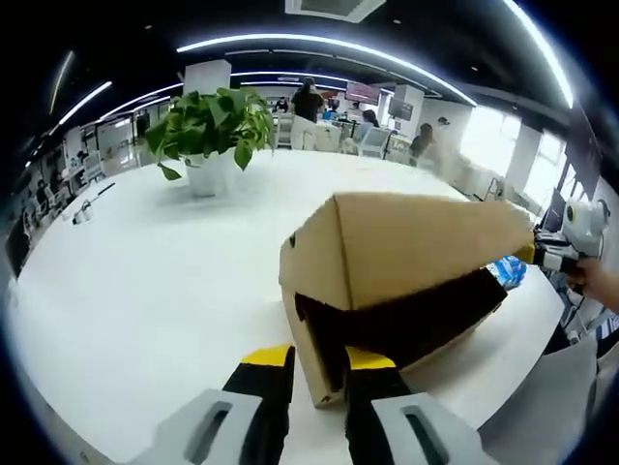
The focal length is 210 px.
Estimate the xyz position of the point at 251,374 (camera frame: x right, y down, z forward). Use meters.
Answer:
(-0.030, 0.054, 0.075)

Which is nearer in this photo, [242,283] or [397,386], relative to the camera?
[397,386]

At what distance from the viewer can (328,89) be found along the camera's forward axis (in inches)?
184.33

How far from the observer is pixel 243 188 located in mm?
537

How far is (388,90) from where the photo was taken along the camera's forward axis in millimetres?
4522

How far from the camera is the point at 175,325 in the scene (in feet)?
0.691

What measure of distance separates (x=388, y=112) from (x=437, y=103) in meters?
3.157

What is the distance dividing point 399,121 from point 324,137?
1.683m

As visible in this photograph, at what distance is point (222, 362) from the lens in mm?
190

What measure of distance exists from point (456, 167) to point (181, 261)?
4951 mm

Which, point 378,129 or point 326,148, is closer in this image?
point 378,129

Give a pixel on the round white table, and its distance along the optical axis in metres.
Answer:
(145, 281), 0.249 metres

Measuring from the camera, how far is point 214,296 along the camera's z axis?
0.849 feet

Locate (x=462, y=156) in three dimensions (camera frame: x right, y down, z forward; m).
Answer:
(3.517, -2.340, 3.665)

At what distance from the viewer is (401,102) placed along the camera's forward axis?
2.641 m

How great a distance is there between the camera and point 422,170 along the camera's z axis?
113.2cm

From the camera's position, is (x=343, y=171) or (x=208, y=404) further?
(x=343, y=171)

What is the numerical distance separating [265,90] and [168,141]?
6454 mm
